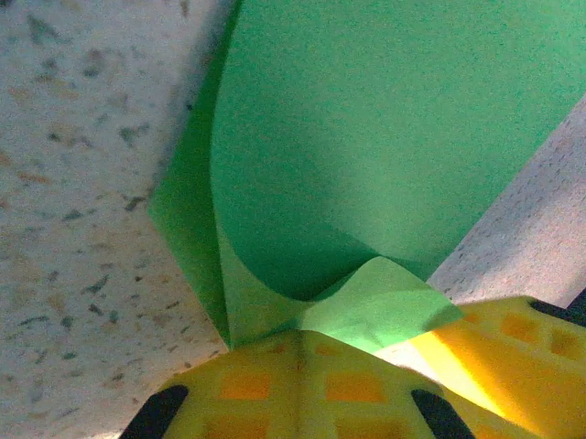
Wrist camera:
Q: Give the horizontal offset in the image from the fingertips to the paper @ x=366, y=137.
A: Right 1.2 centimeters
